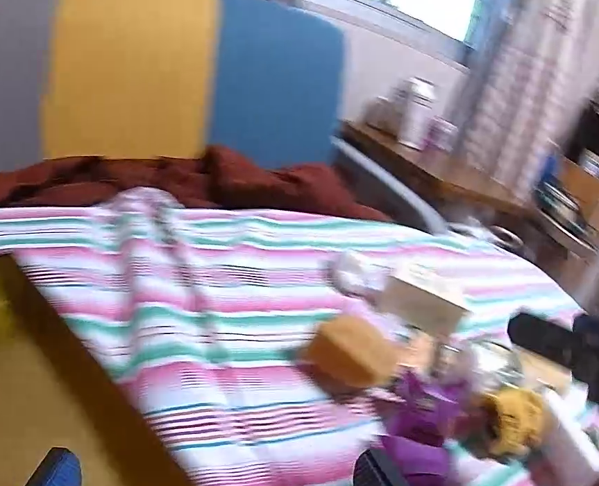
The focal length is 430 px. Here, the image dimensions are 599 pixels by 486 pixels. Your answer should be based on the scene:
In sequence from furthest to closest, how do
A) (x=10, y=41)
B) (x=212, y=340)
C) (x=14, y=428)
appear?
(x=10, y=41) → (x=212, y=340) → (x=14, y=428)

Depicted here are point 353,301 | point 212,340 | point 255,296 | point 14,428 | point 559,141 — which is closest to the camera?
point 14,428

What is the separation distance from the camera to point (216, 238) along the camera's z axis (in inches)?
19.09

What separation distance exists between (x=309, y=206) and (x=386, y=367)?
378mm

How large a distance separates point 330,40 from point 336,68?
0.278 ft

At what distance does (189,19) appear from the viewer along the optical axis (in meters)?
0.911

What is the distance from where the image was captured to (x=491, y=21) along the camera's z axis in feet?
4.824

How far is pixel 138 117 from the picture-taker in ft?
3.002

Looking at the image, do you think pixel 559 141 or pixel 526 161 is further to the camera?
pixel 559 141

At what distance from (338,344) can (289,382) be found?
49mm

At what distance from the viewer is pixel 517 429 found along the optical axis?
0.988 feet

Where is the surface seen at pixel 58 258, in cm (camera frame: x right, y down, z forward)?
(-23.1, 0.7, 36.9)

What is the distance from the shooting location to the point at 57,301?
1.041 feet

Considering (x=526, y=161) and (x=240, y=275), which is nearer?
(x=240, y=275)

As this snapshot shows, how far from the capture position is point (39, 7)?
74.9cm

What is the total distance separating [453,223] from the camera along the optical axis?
126.3cm

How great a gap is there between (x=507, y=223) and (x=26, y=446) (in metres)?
1.546

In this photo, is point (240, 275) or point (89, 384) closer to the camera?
point (89, 384)

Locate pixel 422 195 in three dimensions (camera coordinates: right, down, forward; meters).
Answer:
(0.341, -0.141, 1.152)

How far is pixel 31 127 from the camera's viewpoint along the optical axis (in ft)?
2.665

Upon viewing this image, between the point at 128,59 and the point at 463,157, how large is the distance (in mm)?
1339

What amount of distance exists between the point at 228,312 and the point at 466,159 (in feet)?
5.176

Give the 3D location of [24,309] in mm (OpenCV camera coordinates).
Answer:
(-216, 45, 286)
